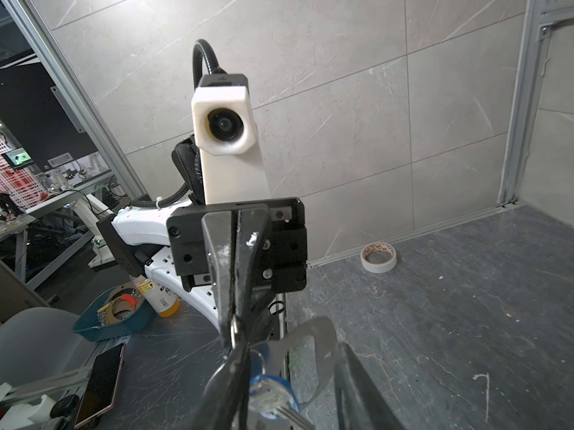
What is the distance between the camera and pixel column 41, row 145, in mm? Roughly 655 mm from the viewpoint.
Roughly how much farther back than pixel column 381, row 380 is pixel column 124, row 104, in mm? 150 mm more distance.
Could you tell me how far apart pixel column 102, row 116 and pixel column 341, row 98 really are, in mm? Just about 577 mm.
How far away does pixel column 393, row 331 sit from the point where this was shot, in mm? About 489 mm from the camera.
So how far away from us is pixel column 102, row 116 in this picture, in mm? Somewhere near 586 mm.
What's the depth to pixel column 341, row 98, in mm? It's roughly 595 mm from the lens.
What depth does the camera see pixel column 542, row 124 at, in mm? 595 mm, roughly.
